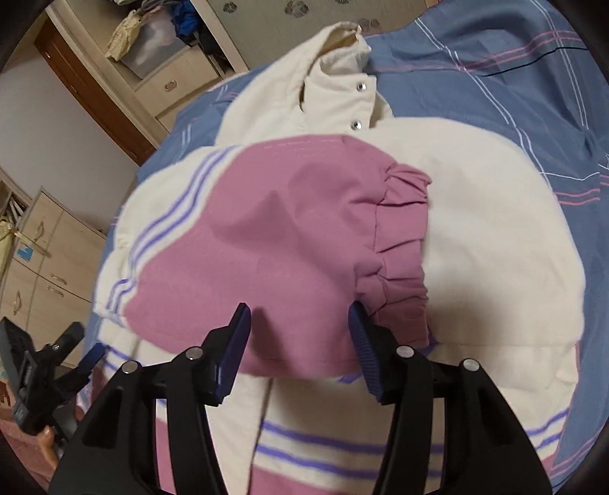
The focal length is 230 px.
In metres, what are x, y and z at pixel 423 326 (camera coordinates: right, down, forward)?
(0.065, 0.042, 0.108)

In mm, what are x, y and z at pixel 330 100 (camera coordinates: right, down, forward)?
(29, -149, 202)

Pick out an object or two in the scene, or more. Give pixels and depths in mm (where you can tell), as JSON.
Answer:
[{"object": "jacket", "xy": [495, 235], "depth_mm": 125}, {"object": "blue bed cover", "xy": [495, 75]}, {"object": "pink-cuffed sleeve", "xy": [289, 244], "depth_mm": 142}, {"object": "gathered cuff", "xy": [400, 244], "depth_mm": 123}]

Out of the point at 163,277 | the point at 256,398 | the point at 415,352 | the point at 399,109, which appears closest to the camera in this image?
the point at 415,352

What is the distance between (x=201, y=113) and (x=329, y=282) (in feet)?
1.915

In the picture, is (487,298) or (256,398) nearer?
(487,298)

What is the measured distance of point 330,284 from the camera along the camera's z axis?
0.420ft

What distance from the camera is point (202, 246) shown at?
168 millimetres

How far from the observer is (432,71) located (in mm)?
299

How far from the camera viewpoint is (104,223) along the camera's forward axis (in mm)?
1406

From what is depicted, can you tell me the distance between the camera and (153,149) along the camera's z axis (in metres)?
1.620

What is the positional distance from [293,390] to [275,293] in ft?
0.227

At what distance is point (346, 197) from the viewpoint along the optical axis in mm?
137

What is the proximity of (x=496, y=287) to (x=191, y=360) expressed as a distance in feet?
0.550

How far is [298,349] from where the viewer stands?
12.3 centimetres

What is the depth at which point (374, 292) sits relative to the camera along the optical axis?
117mm

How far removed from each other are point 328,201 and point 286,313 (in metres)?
0.071

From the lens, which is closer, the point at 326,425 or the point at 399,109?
the point at 326,425
